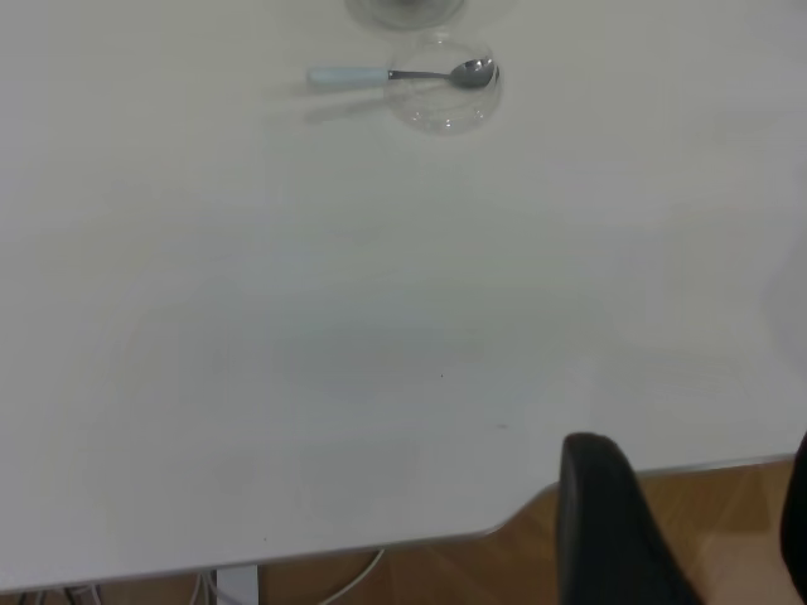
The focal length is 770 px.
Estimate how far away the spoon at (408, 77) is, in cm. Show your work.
Real size ≈ 13.8 cm
Opposite edges: (312, 83), (494, 72)
Size in the image = √((494 − 312)² + (83 − 72)²) = 182 px
Depth = focal length × real size ÷ size in the image = 770 × 13.8 ÷ 182 = 58.4 cm
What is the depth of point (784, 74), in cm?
59.7
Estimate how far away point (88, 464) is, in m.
0.46
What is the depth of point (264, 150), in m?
0.56
